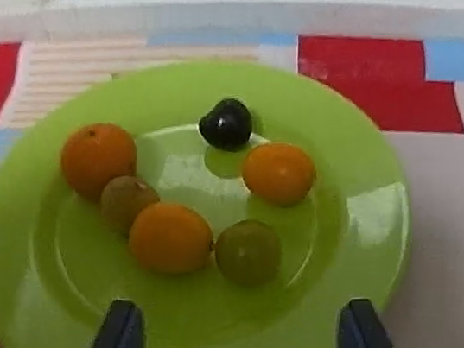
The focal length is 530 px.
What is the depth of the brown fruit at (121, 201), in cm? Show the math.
True size ≈ 2.6 cm
Opposite edges: (104, 220), (141, 182)
Size in the image = sqrt((141 - 104)^2 + (220 - 182)^2) = 53 px
Depth = focal length * true size / size in the image = 530 * 2.6 / 53 = 26.0 cm
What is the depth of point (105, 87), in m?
0.319
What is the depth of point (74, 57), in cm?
35.8
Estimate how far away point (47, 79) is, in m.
0.356
